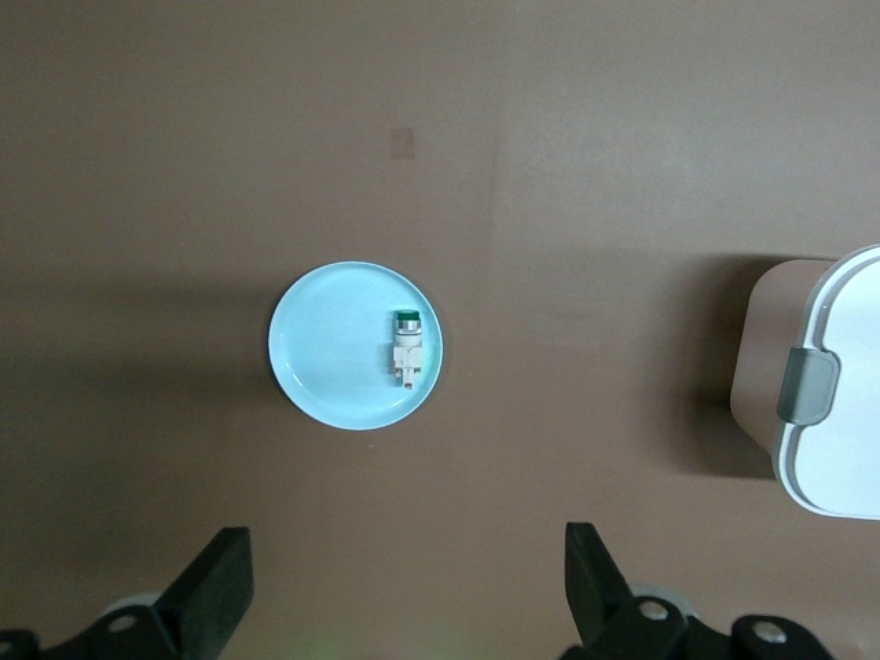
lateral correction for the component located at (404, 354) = 31 millimetres to the left
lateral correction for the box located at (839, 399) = 338 millimetres to the right
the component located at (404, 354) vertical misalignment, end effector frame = 9 millimetres up
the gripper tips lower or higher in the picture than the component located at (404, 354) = lower
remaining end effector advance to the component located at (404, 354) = 388 millimetres
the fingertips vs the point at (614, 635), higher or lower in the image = higher
